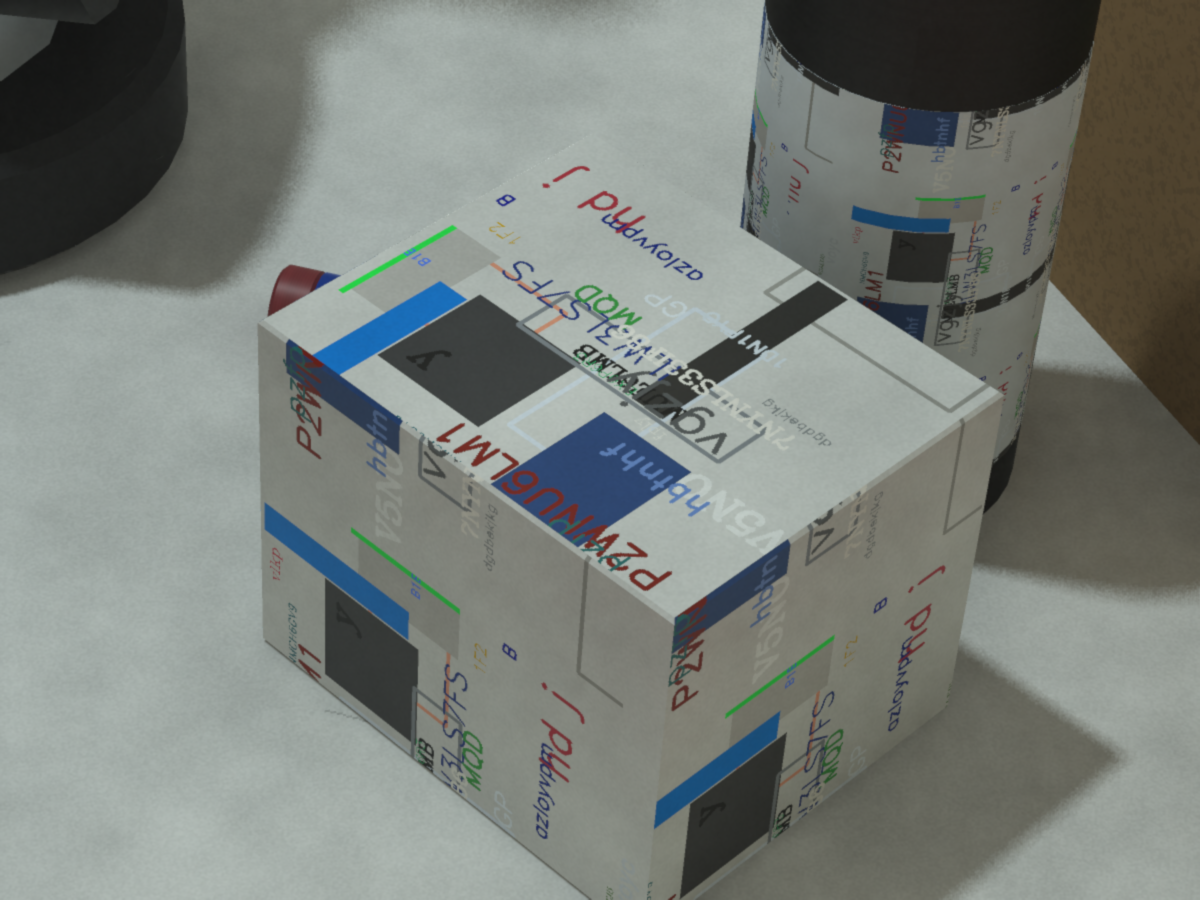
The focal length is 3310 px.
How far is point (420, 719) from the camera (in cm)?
66.7
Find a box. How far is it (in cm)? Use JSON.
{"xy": [618, 519], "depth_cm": 60.5}
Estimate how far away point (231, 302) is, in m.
0.782
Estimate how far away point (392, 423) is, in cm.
62.3
